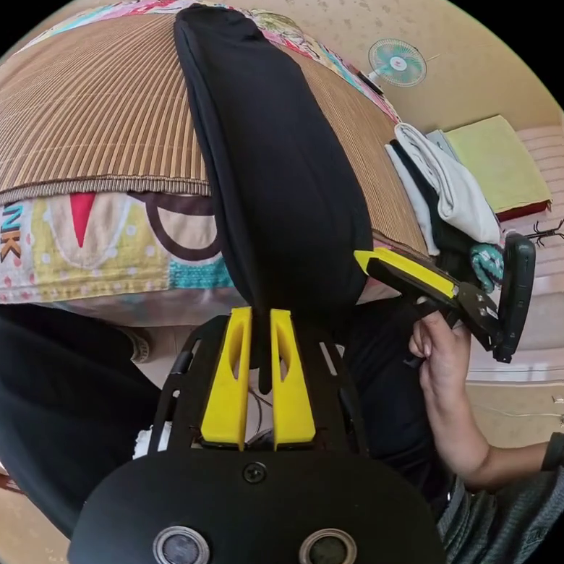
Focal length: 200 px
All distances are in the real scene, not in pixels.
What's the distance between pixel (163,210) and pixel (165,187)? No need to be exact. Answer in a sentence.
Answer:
That's roughly 2 cm.
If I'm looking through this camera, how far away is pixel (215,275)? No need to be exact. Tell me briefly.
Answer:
Around 20 cm.
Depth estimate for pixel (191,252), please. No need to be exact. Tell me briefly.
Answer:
Depth: 18 cm.
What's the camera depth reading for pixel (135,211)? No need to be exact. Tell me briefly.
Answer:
Somewhere near 14 cm.
